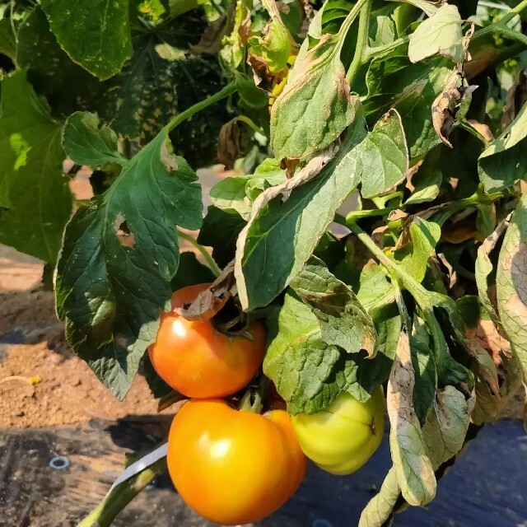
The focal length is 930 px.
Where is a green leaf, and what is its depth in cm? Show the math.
Position in the image: (122, 254)
Edges: (104, 384), (164, 130)
Span in pixels = √((164 − 104)² + (384 − 130)²) = 261 px
True span ≈ 14.7 cm
Depth = focal length × true span / span in pixels = 930 × 14.7 / 261 = 52.4 cm
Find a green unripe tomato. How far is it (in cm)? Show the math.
Position in the image: (342, 432)
Edges: (304, 453), (384, 411)
Span in pixels = √((384 − 304)² + (453 − 411)²) = 90 px
True span ≈ 5.0 cm
Depth = focal length × true span / span in pixels = 930 × 5.0 / 90 = 51.7 cm
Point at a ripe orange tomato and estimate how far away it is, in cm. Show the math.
Position in the image: (233, 460)
Edges: (169, 437), (299, 483)
Span in pixels = √((299 − 169)² + (483 − 437)²) = 138 px
True span ≈ 8.0 cm
Depth = focal length × true span / span in pixels = 930 × 8.0 / 138 = 53.9 cm
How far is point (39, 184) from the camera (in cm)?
61.4
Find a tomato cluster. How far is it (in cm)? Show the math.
Position in the image: (246, 440)
Edges: (149, 348), (343, 473)
Span in pixels = √((343 − 149)² + (473 − 348)²) = 231 px
True span ≈ 13.3 cm
Depth = focal length × true span / span in pixels = 930 × 13.3 / 231 = 53.5 cm
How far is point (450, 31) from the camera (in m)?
0.42
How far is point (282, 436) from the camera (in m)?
0.54
